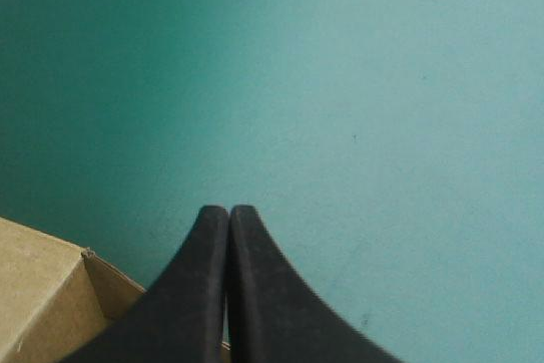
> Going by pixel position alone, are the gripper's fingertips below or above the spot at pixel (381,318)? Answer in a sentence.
In the frame, the gripper's fingertips are above the spot at pixel (381,318).
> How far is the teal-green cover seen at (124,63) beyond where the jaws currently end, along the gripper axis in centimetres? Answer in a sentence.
That'd be 36.2 cm.
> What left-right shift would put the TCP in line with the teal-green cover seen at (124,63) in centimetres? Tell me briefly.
Maybe 9.7 cm left.
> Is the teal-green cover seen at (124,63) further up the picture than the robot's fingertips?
Yes.
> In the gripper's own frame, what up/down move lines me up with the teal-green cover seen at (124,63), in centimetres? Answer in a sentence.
It's 5.4 cm down in the gripper's frame.
